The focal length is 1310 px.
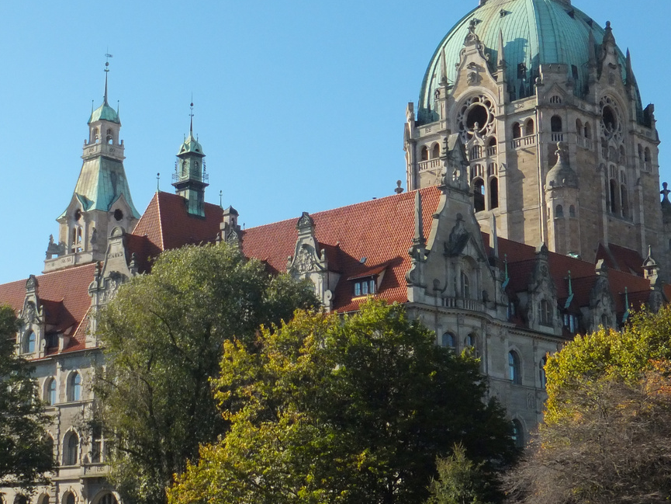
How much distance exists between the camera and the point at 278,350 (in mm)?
54428

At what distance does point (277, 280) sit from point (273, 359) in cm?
891

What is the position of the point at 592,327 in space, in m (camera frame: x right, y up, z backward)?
(15.31, -4.49, -79.61)

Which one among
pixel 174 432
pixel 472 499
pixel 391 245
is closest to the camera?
pixel 472 499

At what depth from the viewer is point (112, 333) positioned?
60135mm

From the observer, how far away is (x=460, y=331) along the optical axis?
6960 cm

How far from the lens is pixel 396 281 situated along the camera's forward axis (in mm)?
69643

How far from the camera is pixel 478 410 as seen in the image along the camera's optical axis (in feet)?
183

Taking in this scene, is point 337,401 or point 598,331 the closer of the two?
point 337,401

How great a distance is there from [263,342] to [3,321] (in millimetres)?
18624

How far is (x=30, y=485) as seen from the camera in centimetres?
6700

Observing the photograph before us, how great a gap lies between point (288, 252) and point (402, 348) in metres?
21.0

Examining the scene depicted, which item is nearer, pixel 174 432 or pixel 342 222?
pixel 174 432

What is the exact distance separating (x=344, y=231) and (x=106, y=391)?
20442mm

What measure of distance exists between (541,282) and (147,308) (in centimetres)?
2752

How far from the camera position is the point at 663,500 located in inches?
1759

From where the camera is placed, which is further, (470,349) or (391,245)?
(391,245)

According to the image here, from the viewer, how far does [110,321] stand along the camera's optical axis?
60331mm

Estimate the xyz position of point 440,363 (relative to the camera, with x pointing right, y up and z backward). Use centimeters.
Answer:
(439, -470, -5570)

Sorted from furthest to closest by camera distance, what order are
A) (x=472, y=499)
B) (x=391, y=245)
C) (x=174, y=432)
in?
(x=391, y=245)
(x=174, y=432)
(x=472, y=499)

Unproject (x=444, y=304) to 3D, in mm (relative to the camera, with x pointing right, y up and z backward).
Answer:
(5712, -2759, -69264)

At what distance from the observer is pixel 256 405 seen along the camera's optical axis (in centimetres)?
5434

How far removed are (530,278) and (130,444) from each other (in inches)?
1100
